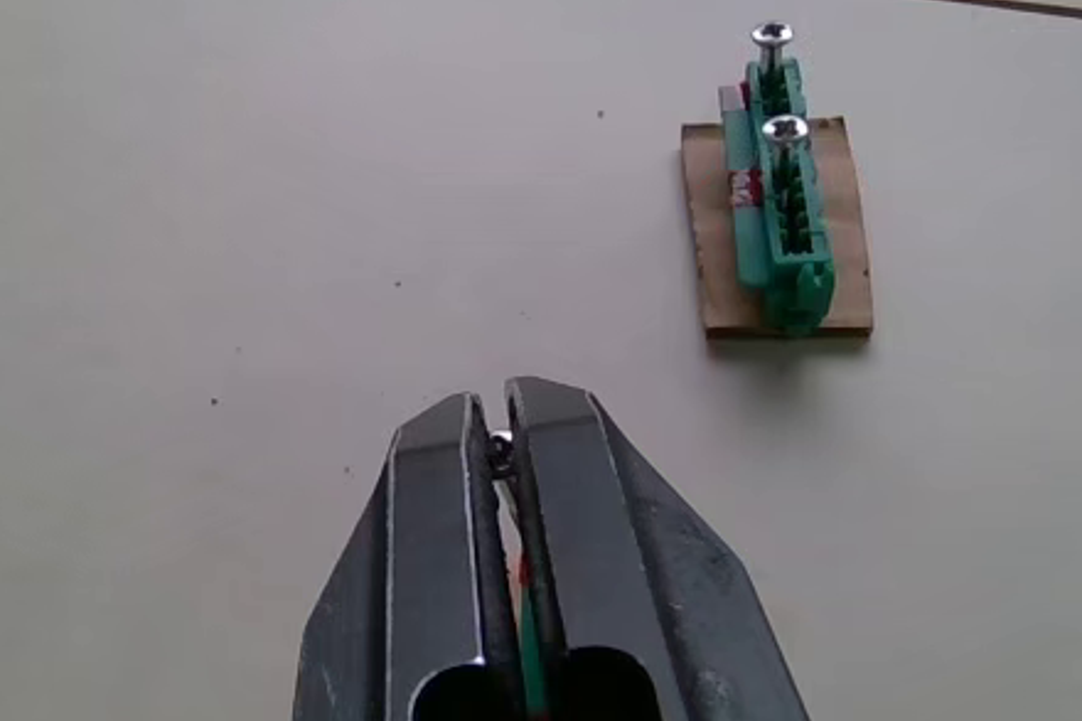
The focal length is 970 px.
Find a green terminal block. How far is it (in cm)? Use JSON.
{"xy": [778, 203], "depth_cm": 14.5}
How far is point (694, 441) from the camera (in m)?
0.15
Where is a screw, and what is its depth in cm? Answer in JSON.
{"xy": [773, 35], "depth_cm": 15.0}
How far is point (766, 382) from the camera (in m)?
0.15
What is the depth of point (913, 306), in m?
0.15
